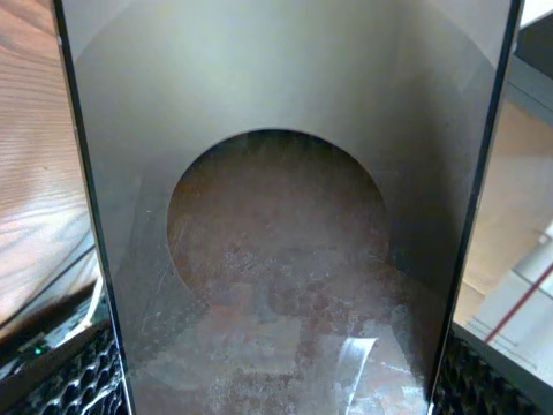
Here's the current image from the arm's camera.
From where the camera sits, does pixel (255, 266) lie nearer than pixel (531, 34)?
Answer:
Yes
From where the camera sits, does pixel (369, 234) lie nearer than pixel (57, 113)?
Answer:
Yes
From where the camera sits, does pixel (547, 241) lie nearer than pixel (239, 17)?
Answer:
No
